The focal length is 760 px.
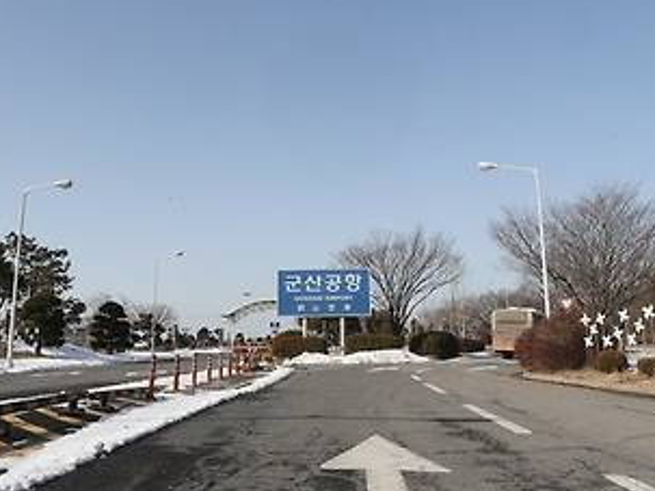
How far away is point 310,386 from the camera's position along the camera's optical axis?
70.1 feet

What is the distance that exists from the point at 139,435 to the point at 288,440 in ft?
6.08

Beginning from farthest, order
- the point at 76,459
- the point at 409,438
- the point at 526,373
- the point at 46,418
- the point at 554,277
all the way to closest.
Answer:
the point at 554,277 > the point at 526,373 > the point at 46,418 > the point at 409,438 > the point at 76,459

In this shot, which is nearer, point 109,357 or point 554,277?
point 554,277

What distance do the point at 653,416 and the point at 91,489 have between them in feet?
29.9

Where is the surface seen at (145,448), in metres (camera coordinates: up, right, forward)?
(-2.22, -2.01, 8.51)

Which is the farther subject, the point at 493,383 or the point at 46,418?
the point at 493,383

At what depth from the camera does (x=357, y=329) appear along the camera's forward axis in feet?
230

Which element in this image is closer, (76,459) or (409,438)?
(76,459)

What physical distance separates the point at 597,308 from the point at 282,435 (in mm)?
32314

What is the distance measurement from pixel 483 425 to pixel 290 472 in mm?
4645

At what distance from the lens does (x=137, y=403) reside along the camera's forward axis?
14.9m

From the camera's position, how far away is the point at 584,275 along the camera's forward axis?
3927 cm

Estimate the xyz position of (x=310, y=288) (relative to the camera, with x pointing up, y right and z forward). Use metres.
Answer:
(-2.74, -1.14, 49.25)

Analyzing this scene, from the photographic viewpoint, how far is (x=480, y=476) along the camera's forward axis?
21.7ft

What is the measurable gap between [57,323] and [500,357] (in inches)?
1307

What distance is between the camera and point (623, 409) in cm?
1307

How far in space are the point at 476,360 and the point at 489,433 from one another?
41150mm

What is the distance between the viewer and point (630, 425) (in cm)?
1065

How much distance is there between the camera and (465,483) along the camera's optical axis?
632 cm

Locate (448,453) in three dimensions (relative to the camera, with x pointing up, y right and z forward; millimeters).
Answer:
(-2132, 1247, 8076)

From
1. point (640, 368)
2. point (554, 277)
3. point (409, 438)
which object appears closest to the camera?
point (409, 438)

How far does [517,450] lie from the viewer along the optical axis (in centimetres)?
817
